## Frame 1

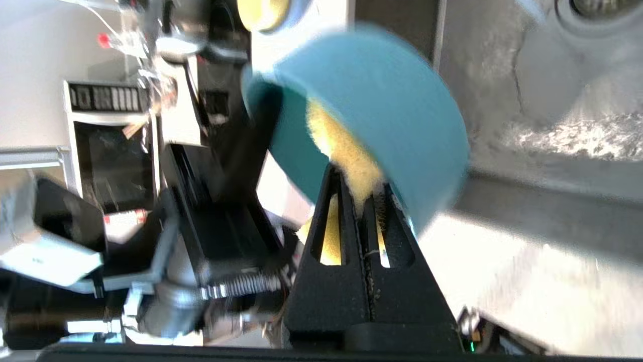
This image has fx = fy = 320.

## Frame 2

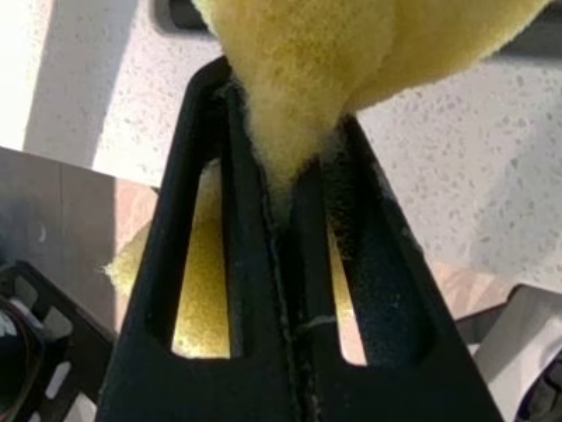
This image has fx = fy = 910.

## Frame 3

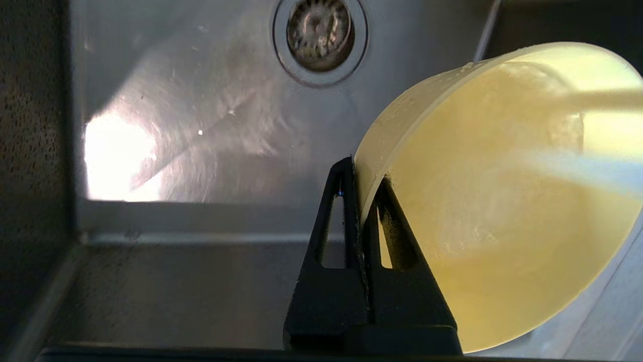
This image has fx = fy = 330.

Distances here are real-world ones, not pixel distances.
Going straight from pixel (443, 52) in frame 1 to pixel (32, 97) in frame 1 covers 157 cm.
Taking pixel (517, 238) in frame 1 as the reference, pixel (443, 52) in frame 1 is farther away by 25 cm.
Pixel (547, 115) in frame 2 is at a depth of 40 cm.
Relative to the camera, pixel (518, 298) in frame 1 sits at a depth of 32 cm.
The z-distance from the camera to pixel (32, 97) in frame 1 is 129 cm.
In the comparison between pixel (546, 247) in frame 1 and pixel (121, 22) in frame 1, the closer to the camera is pixel (546, 247) in frame 1.
